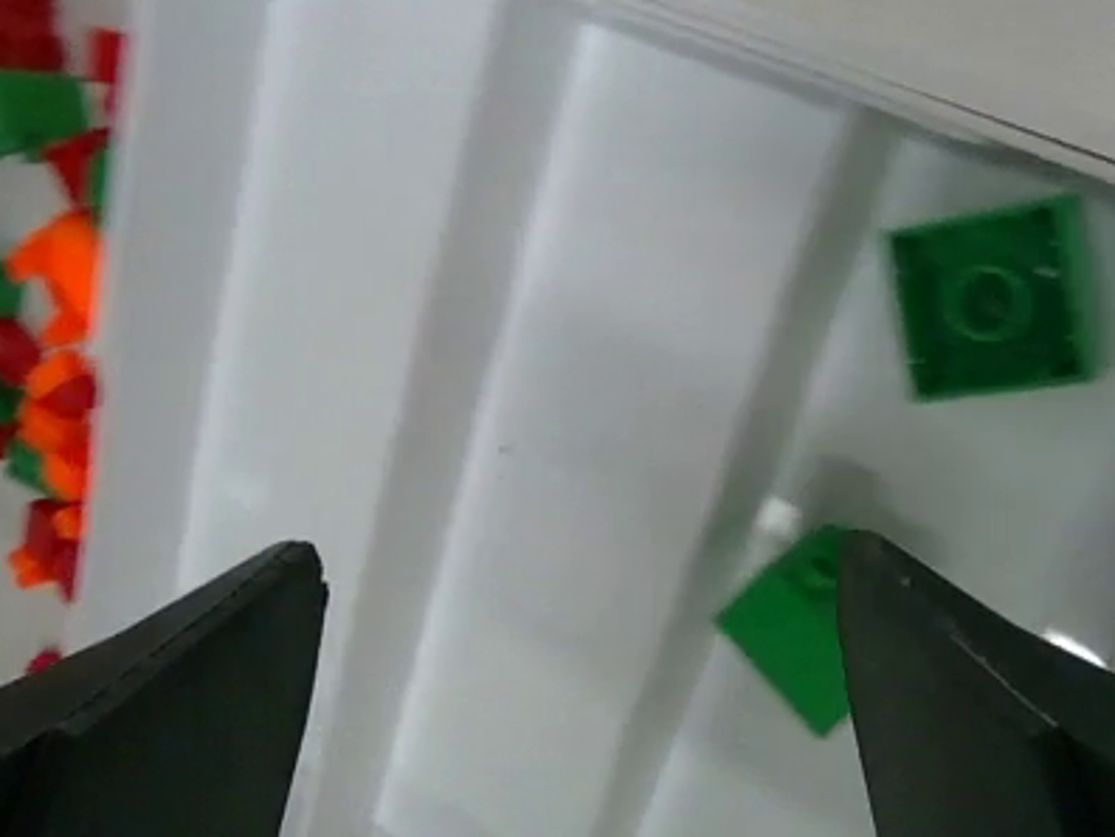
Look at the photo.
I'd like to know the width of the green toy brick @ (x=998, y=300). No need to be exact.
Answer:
3 cm wide.
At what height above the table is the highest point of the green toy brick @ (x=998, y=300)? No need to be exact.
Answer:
It reaches 3 cm.
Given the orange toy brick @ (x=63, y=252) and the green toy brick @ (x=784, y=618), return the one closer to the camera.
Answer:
That would be the green toy brick.
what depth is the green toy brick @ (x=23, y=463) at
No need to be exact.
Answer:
40 cm.
